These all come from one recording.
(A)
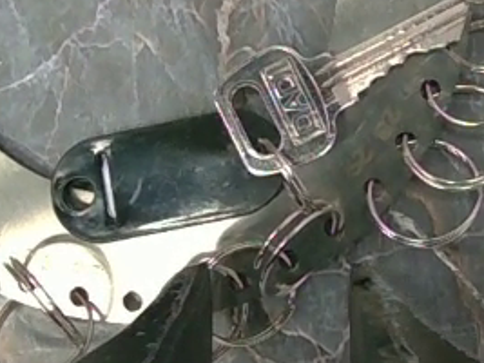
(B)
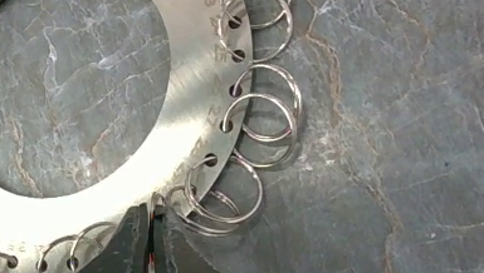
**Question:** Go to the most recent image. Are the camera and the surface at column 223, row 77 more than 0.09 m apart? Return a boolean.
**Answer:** True

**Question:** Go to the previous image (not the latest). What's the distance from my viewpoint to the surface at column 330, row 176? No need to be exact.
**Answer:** 0.16 m

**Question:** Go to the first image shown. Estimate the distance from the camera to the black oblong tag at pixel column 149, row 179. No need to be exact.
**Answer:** 0.16 m

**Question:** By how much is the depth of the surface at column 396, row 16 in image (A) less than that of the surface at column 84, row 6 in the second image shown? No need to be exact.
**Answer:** 0.03 m

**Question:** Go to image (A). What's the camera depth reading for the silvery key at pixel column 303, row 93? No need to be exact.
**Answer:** 0.16 m

